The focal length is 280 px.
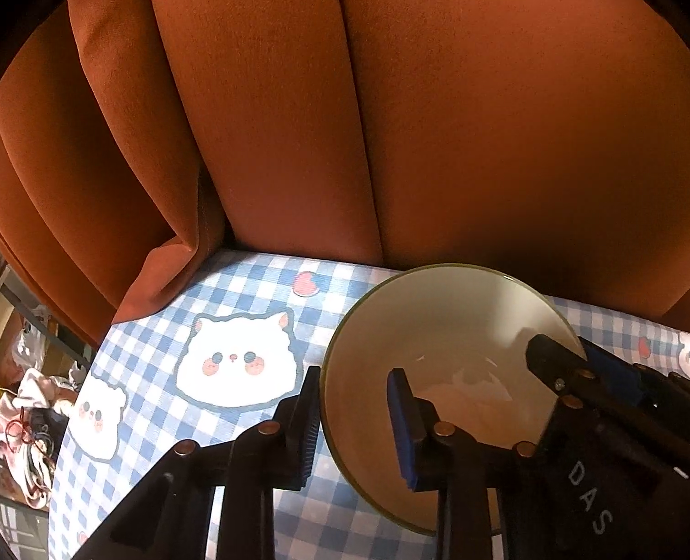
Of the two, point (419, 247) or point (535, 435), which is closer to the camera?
point (535, 435)

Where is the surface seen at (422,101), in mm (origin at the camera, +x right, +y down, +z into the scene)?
(38, -90, 117)

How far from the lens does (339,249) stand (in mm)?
222

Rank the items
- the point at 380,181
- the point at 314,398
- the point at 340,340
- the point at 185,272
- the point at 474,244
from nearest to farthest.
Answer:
the point at 314,398, the point at 340,340, the point at 380,181, the point at 474,244, the point at 185,272

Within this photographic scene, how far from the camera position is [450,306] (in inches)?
5.60

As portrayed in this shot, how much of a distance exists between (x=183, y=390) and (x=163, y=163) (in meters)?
0.15

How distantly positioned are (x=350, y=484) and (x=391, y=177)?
159 mm

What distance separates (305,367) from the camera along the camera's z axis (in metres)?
0.18

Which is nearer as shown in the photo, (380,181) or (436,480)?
(436,480)

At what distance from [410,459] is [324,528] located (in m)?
0.10

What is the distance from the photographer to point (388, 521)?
111mm

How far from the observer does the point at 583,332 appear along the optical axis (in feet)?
0.56

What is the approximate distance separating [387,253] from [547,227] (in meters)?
0.12

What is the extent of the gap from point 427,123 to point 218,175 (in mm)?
130

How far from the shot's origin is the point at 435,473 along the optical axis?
0.06m

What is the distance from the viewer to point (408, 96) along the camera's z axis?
0.12 metres

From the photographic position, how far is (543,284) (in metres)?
0.20

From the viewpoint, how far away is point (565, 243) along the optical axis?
6.18 inches

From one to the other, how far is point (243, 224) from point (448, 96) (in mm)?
174

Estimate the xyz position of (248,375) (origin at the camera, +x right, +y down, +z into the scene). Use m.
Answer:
(-0.067, 0.065, 0.178)

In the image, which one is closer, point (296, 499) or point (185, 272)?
point (296, 499)

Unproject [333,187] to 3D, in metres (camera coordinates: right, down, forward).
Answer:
(-0.008, -0.058, 0.170)

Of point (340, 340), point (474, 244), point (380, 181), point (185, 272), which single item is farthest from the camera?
point (185, 272)
